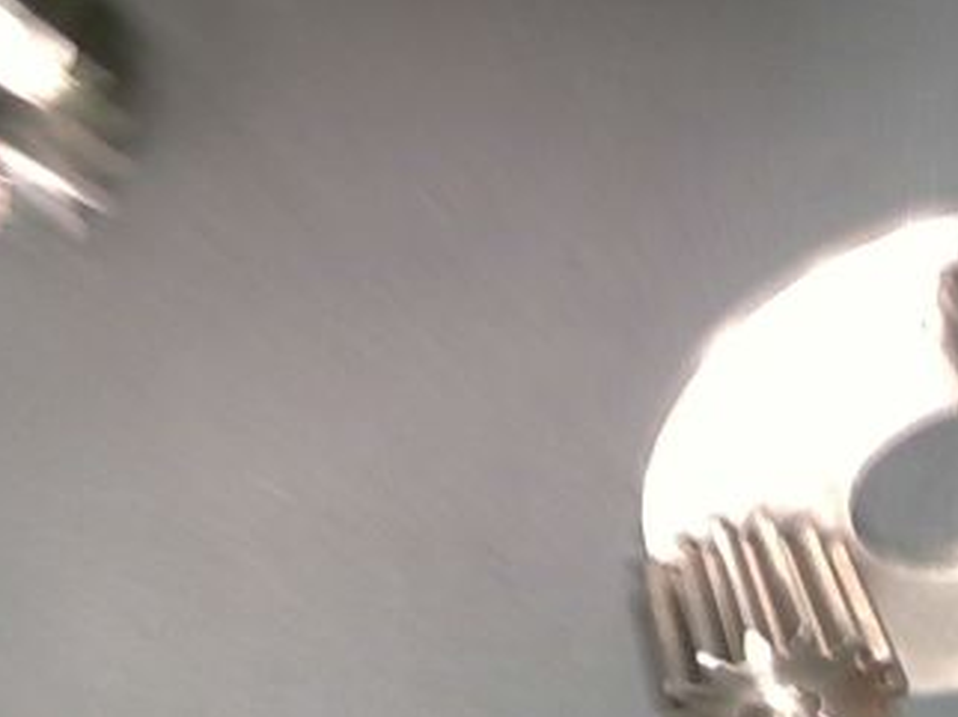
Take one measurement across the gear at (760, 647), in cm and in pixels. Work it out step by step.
Real size ≈ 4.7 cm
Opposite edges: (657, 660), (885, 633)
Size in the image = √((885 − 657)² + (660 − 633)²) = 230 px
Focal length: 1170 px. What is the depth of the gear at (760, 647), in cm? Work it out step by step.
Depth = focal length × real size / size in the image = 1170 × 4.7 / 230 = 23.9 cm
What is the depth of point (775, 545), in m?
0.258
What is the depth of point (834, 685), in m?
0.235
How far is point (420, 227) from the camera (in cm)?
22.0
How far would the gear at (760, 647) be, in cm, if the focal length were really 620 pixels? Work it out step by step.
Depth = focal length × real size / size in the image = 620 × 4.7 / 230 = 12.7 cm
